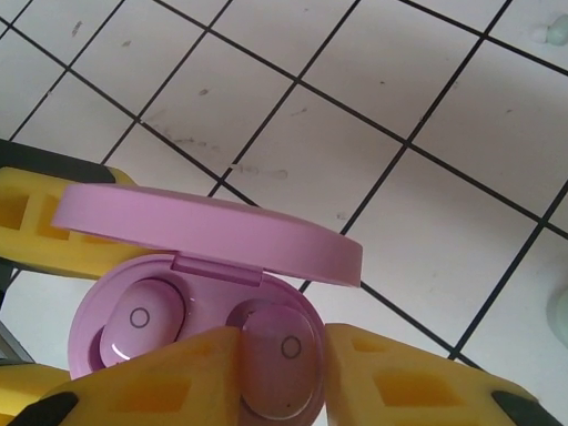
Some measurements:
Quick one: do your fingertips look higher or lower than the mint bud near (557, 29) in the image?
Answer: lower
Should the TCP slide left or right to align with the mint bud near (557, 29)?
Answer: right
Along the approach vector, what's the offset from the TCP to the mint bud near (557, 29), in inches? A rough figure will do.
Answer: 10
